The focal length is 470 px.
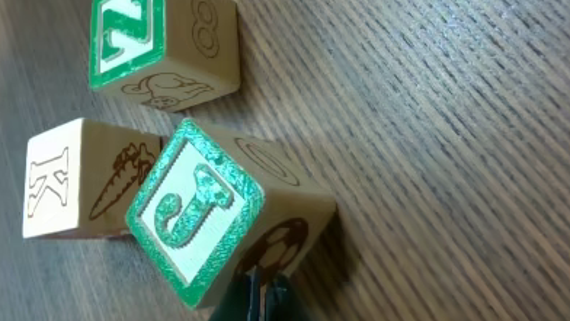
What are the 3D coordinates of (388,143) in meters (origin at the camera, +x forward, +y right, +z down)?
(0.109, 0.024, -0.004)

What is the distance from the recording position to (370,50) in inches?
4.50

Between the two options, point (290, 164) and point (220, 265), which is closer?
point (220, 265)

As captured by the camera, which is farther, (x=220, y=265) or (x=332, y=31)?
(x=332, y=31)

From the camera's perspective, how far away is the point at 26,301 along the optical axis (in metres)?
0.18

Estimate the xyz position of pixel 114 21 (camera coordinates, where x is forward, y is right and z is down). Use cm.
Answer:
(12.2, -4.6, -3.8)

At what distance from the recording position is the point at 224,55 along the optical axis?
0.13 metres

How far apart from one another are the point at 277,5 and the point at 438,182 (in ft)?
0.22

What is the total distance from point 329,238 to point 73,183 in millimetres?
68

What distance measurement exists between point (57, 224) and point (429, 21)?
0.11 metres

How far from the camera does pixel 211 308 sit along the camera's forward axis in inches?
5.15

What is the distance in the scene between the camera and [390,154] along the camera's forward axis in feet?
0.36

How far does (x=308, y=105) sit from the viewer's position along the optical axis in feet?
0.40

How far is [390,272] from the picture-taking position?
106mm

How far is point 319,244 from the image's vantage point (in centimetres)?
11.5

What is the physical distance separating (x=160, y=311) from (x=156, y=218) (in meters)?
0.05

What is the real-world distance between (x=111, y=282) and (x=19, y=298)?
0.06 m

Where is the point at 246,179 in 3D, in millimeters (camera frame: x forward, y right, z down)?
(90, -7, 3)

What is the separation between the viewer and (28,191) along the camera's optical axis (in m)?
0.14

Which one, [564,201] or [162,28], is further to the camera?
[162,28]

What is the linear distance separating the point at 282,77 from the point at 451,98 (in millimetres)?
45
